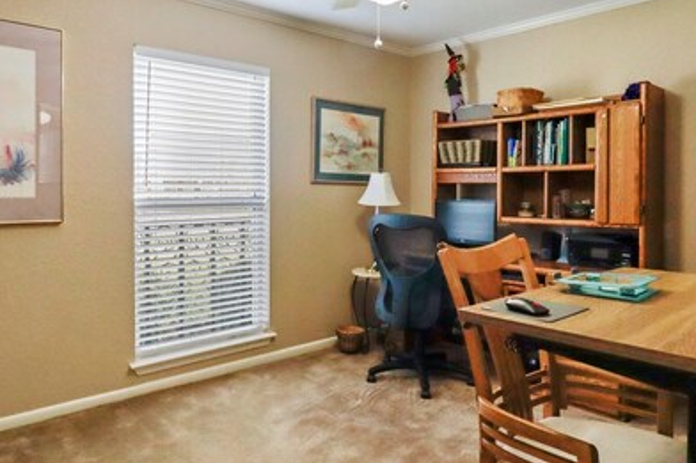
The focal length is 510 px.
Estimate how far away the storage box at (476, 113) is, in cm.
365.0
